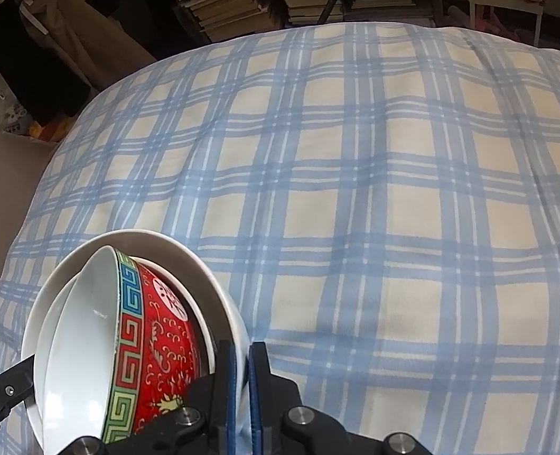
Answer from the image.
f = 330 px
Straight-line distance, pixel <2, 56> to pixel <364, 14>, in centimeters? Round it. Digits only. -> 97
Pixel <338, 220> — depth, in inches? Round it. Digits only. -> 7
